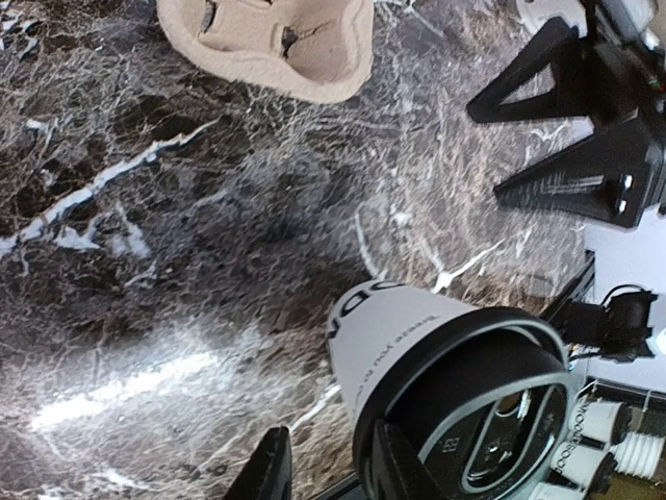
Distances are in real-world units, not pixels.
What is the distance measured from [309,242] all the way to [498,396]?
0.129m

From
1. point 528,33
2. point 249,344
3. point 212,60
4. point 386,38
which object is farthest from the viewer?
point 528,33

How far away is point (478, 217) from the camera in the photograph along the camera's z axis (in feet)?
0.944

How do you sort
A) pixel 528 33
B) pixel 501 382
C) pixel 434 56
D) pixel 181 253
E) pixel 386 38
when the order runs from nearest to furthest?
1. pixel 501 382
2. pixel 181 253
3. pixel 386 38
4. pixel 434 56
5. pixel 528 33

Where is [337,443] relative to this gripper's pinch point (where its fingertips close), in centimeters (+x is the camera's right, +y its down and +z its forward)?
(0.7, 7.4, 12.3)

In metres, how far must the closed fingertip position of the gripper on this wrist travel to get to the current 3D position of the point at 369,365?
0.035

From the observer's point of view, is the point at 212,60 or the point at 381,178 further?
the point at 381,178

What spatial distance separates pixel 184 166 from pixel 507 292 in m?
0.313

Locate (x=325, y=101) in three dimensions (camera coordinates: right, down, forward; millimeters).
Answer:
(0, -63, 143)

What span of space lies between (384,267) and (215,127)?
13.3 cm

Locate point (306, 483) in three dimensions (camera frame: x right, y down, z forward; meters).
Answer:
(-0.012, 0.155, 0.204)

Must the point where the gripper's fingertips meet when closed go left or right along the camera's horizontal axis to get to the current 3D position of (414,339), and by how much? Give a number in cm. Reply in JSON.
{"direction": "right", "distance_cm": 2.8}

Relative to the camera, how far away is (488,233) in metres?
0.299

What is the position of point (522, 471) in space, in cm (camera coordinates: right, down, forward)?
(8.5, 9.4, 11.7)

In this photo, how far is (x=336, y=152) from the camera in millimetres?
202

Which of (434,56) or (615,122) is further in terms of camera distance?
(434,56)

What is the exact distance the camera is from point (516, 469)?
11.6cm

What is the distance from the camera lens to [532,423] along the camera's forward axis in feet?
0.368

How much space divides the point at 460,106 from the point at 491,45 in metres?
0.118

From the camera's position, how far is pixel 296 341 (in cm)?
19.5

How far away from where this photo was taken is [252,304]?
0.586ft

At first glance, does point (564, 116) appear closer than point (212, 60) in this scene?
No

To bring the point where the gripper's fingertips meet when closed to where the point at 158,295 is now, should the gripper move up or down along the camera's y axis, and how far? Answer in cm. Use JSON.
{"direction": "up", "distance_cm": 3.4}

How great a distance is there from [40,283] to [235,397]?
0.372ft

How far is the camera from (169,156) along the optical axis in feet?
0.494

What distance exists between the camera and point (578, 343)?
390mm

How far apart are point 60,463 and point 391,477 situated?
16.4 centimetres
